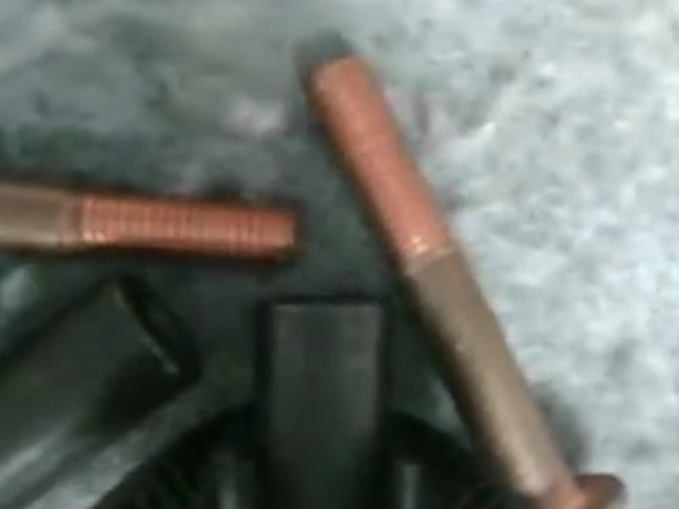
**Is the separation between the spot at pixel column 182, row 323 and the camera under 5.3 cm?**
no

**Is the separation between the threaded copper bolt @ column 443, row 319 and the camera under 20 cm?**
yes

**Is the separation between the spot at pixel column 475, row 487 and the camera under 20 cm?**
yes

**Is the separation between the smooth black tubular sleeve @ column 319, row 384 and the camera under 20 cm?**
yes

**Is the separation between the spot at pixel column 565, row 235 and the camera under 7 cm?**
no

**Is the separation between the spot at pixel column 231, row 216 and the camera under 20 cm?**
yes

